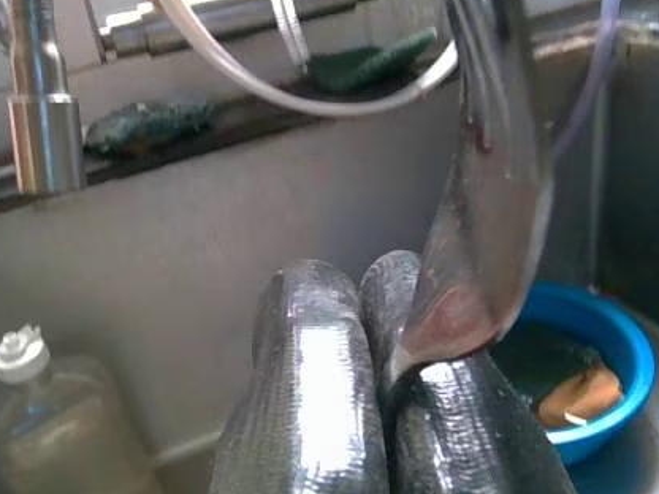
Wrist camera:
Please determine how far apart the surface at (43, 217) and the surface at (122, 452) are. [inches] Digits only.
5.9
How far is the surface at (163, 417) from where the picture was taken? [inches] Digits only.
16.9
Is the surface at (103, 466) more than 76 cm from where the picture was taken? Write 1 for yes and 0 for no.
0
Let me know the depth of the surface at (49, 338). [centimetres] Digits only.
38.1
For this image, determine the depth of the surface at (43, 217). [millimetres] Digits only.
355
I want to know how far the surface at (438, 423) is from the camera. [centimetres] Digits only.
6.4
